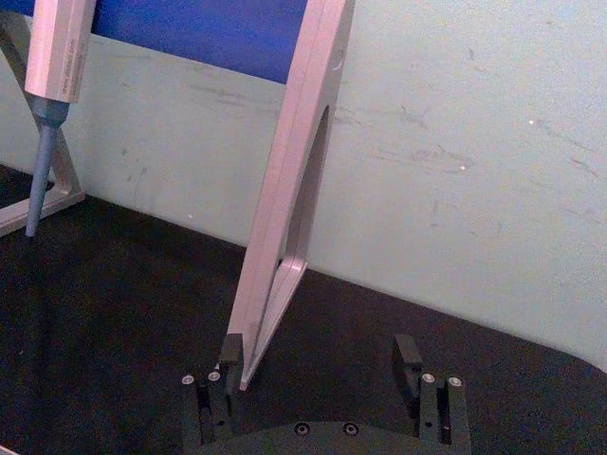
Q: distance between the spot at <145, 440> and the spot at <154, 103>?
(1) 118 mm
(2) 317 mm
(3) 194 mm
(2) 317 mm
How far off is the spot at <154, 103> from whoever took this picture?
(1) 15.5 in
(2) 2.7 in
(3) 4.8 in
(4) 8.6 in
(1) 15.5 in
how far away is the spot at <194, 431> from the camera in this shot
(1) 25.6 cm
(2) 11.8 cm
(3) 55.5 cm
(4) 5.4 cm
(2) 11.8 cm
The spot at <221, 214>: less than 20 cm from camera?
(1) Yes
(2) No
(2) No
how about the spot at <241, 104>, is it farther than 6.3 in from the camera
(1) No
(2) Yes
(2) Yes
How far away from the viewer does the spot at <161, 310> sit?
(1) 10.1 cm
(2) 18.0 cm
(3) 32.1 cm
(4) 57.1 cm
(3) 32.1 cm
